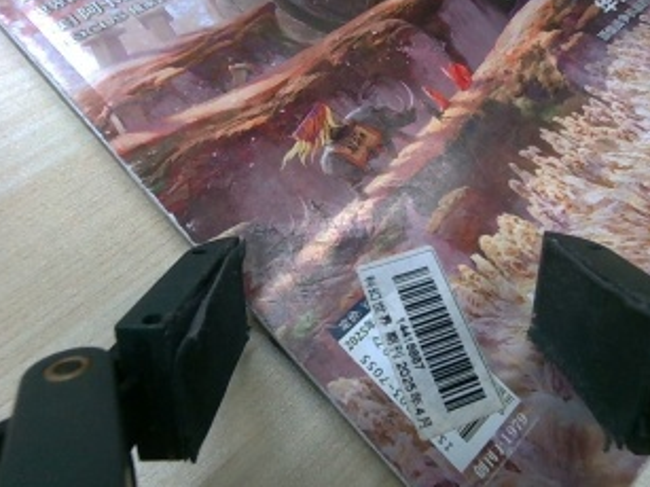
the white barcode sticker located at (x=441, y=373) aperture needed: 2.0 cm
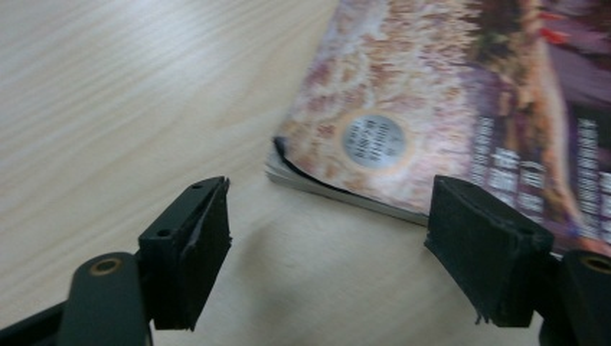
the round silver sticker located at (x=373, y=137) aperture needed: 2.3 cm
